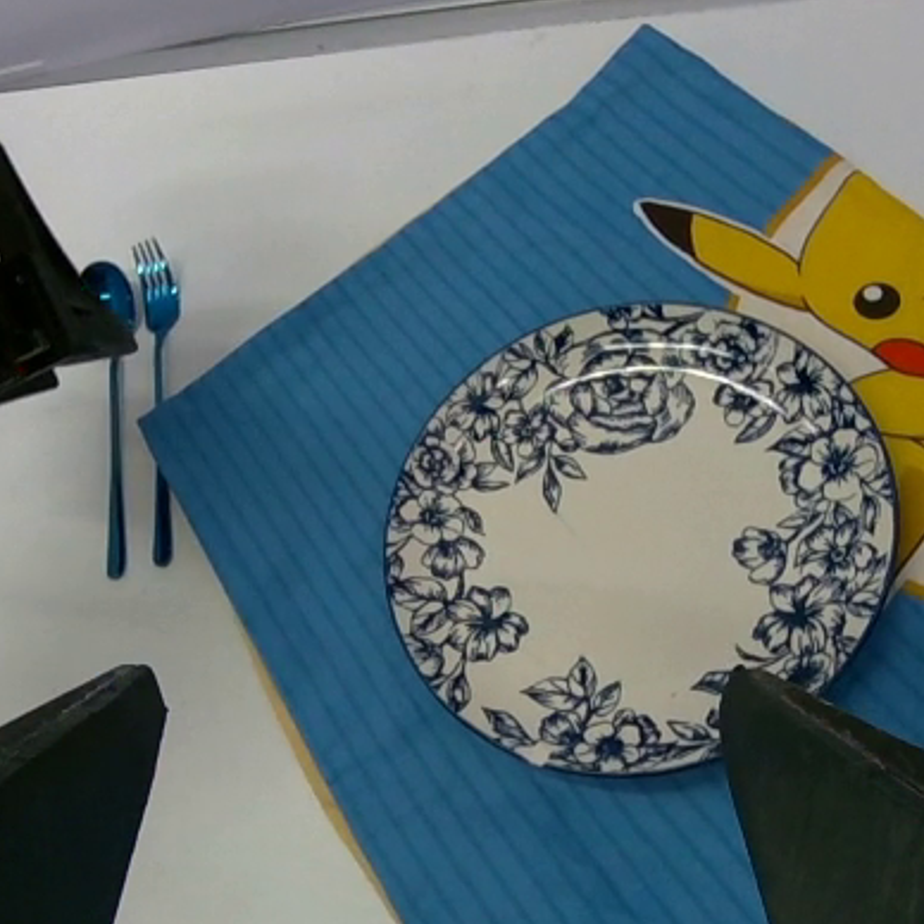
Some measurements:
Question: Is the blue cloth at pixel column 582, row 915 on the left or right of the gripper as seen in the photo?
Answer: right

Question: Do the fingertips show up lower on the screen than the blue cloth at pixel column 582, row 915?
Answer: No.

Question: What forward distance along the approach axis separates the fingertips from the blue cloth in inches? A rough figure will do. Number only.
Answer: 2

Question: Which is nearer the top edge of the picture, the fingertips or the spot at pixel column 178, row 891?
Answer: The fingertips.

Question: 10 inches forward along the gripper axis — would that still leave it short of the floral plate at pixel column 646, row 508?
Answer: No.

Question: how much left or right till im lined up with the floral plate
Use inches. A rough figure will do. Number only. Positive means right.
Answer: 4

